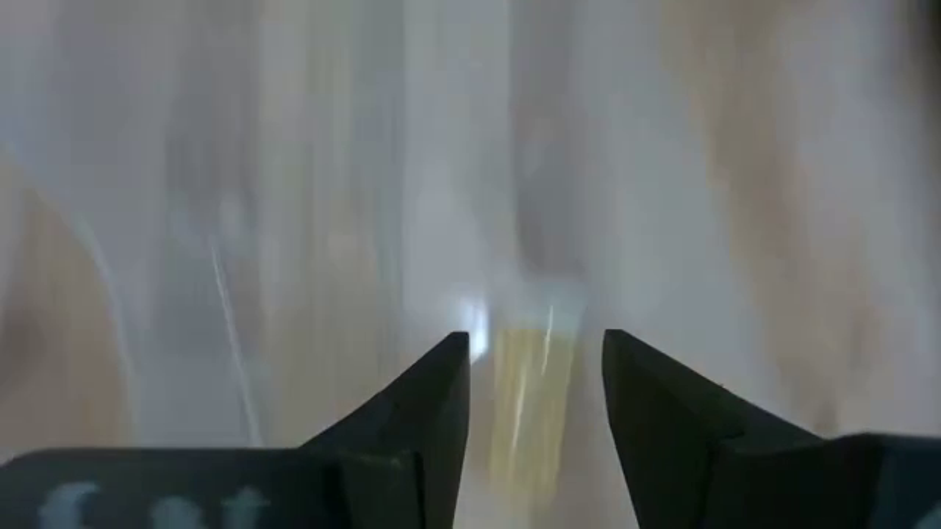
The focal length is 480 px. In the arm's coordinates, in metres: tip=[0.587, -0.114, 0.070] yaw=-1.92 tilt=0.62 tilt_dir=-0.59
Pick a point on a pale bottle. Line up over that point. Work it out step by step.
Pale bottle: at (530, 396)
Where the gripper would land: (470, 361)
Offset right in the image ≈ 0.022 m
Offset up in the image ≈ -0.012 m
Image right, in the arm's axes = (cos(yaw), sin(yaw)) = (cos(-1.92), sin(-1.92)) = (-0.342, -0.940)
Image up, in the arm's axes = (-sin(yaw), cos(yaw)) = (0.940, -0.342)
Move = offset right * image right + offset up * image up = 0.022 * (-0.342, -0.940) + (-0.012) * (0.940, -0.342) = (-0.019, -0.017) m
Goal = tip + move = (0.587, -0.114) + (-0.019, -0.017) = (0.568, -0.131) m
Length of the move = sqrt((-0.019)^2 + (-0.017)^2) = 0.025 m
Lined up already (within 0.02 m)? 0.025 >= 0.02, so no
